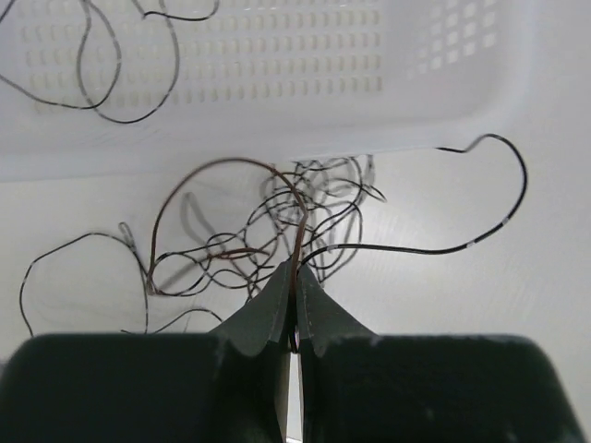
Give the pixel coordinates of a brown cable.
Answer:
(222, 161)

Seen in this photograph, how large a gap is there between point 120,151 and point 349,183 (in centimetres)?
17.6

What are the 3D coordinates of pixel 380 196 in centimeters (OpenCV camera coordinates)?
(6.7, -2.5, 29.4)

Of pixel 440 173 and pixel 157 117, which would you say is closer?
pixel 157 117

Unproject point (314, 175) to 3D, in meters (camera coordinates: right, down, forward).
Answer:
(0.013, -0.041, 0.286)

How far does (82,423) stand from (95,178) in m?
0.283

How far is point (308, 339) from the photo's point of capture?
0.071 metres

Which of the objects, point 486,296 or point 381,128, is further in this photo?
point 486,296

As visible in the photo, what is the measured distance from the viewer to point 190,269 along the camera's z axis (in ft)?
0.944

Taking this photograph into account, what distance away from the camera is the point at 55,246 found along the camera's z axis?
0.276 m

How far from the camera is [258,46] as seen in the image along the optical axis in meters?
0.263

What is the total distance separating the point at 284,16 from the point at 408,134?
12.9 cm

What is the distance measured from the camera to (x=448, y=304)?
1.029 ft

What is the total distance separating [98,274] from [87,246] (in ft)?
0.076

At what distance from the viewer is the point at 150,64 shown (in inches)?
10.09

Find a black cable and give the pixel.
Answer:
(514, 209)

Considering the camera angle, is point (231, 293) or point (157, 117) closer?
point (157, 117)

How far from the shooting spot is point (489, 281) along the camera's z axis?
31.5 centimetres

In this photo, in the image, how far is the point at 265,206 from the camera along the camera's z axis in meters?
0.286
